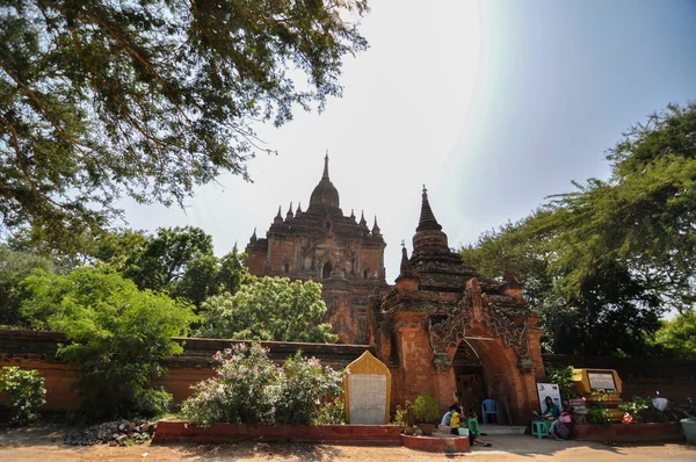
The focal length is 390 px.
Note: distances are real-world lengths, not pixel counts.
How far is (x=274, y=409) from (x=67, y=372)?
228 inches

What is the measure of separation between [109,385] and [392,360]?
6.81 metres

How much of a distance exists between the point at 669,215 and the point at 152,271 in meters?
22.0

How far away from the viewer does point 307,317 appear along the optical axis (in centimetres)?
1834

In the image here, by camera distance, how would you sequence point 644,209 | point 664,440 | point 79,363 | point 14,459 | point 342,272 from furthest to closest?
point 342,272 > point 644,209 > point 664,440 > point 79,363 > point 14,459

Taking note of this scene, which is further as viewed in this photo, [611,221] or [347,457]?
[611,221]

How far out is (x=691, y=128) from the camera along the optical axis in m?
13.5

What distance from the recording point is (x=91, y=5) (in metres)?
5.04

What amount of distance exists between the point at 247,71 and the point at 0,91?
359 centimetres

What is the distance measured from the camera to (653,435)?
10.6 meters

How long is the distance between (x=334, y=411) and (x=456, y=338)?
4.21 m

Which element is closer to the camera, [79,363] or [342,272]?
[79,363]

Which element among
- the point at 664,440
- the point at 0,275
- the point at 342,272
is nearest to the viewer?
the point at 664,440

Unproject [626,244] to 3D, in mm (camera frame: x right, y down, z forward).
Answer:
(8730, 417, 12336)

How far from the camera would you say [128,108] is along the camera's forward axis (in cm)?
666

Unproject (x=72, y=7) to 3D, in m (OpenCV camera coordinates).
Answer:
(-3.36, -2.72, 4.80)

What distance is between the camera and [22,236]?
7.94 m

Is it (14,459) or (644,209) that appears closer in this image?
(14,459)

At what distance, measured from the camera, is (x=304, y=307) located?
18.5 m

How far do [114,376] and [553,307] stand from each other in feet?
58.0

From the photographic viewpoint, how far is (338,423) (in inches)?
346

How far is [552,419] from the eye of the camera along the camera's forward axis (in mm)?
10602

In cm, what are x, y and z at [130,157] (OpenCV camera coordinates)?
(-400, -136, 726)
